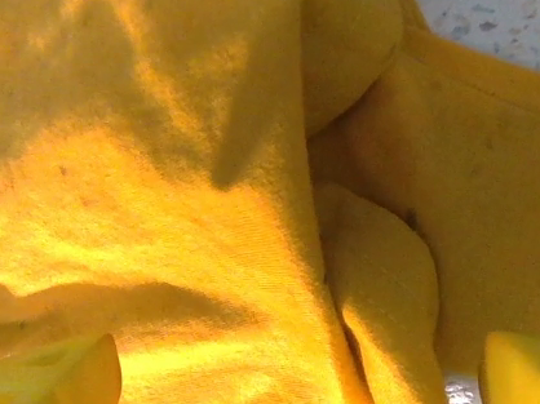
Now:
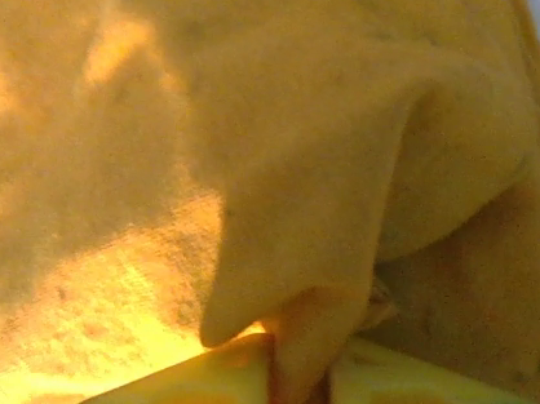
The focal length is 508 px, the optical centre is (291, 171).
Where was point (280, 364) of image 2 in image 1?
moved
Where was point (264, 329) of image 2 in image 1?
moved
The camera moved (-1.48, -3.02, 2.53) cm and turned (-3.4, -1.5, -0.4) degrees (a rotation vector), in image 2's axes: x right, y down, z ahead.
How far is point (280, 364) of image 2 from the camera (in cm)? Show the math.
In image 1: it moved, so can't triangulate
Depth by eye ≈ 7.9 cm
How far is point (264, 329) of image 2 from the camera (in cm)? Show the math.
In image 1: it moved, so can't triangulate
Depth by eye ≈ 8.5 cm
